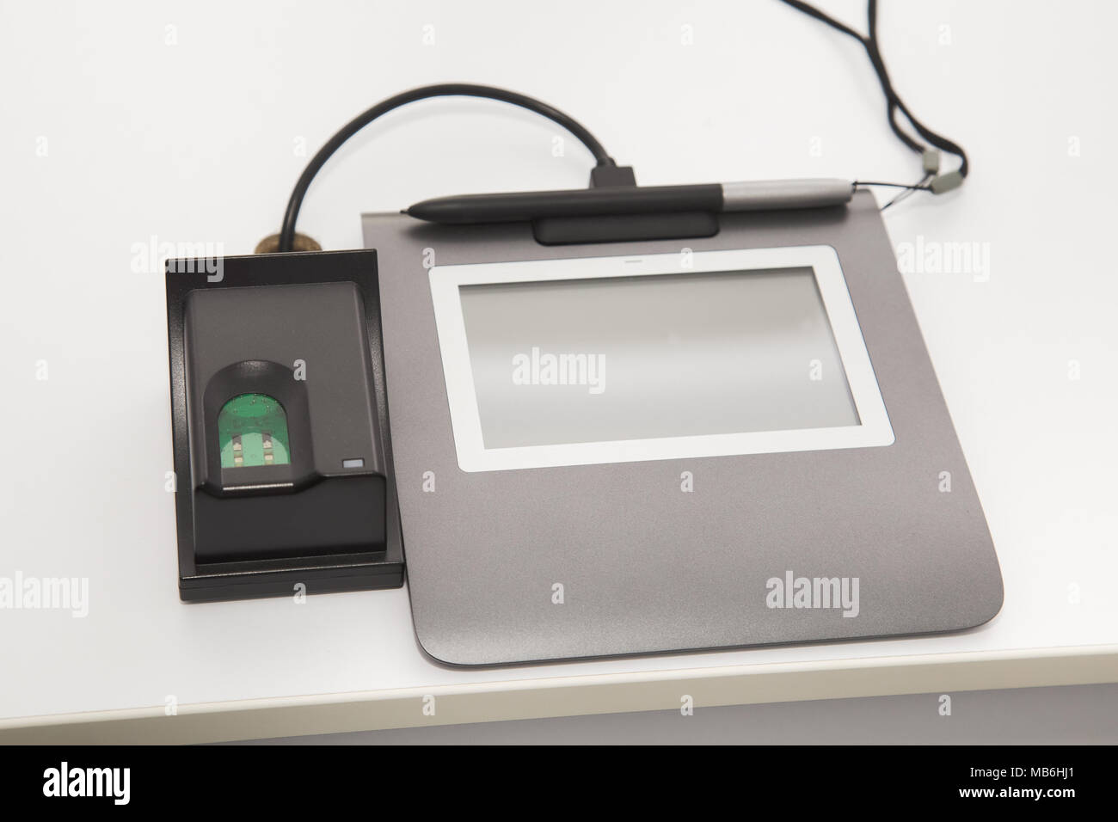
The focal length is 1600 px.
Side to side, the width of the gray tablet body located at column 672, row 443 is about 0.169 metres.
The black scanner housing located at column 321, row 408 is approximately 0.057 metres in width.
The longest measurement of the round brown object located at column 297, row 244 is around 0.020 metres.
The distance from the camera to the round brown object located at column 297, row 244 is 0.506 metres.
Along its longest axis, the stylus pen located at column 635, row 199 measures 0.142 metres.
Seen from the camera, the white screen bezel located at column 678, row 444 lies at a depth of 0.459 metres.
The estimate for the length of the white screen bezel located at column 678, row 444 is 0.126 metres.
